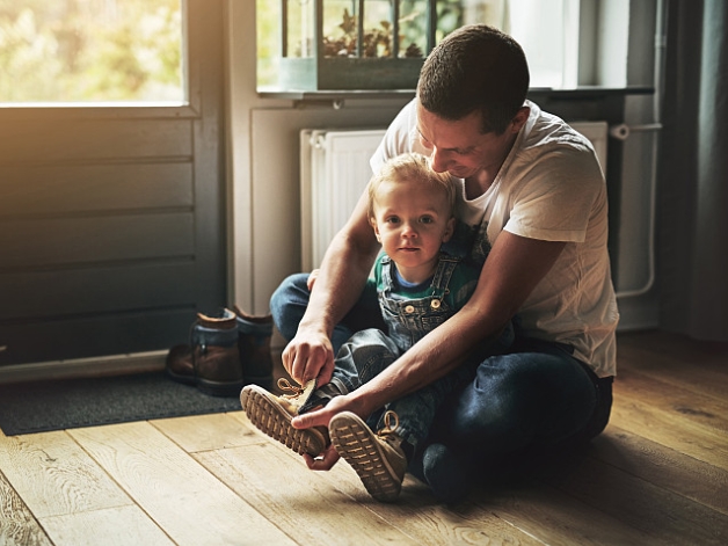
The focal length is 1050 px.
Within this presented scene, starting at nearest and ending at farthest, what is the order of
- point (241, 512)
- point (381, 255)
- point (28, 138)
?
point (241, 512)
point (381, 255)
point (28, 138)

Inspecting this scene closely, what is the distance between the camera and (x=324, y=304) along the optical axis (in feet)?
6.81

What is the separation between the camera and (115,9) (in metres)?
2.67

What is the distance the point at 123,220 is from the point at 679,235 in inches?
62.9

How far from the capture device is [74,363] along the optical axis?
108 inches

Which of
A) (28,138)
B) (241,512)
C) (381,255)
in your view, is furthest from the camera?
(28,138)

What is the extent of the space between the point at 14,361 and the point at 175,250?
0.50 metres

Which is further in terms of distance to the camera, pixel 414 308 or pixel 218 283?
pixel 218 283

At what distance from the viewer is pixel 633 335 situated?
321 cm

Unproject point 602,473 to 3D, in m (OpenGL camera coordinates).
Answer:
(0.46, -0.39, -2.04)

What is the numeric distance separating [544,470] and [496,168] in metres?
0.59

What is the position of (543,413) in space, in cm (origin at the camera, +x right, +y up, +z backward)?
(32, -25, -190)

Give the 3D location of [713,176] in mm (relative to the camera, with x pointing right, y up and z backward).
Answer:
(985, 271, -2961)

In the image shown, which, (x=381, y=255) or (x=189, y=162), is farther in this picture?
(x=189, y=162)

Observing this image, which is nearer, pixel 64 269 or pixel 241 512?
pixel 241 512

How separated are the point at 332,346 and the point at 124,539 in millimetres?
541

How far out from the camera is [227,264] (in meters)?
2.91

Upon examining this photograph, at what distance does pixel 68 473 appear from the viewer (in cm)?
201

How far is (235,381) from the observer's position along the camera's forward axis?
259cm

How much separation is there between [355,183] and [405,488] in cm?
107

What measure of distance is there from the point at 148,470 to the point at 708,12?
1964 millimetres

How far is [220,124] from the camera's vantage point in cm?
285

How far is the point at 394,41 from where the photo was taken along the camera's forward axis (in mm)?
2871
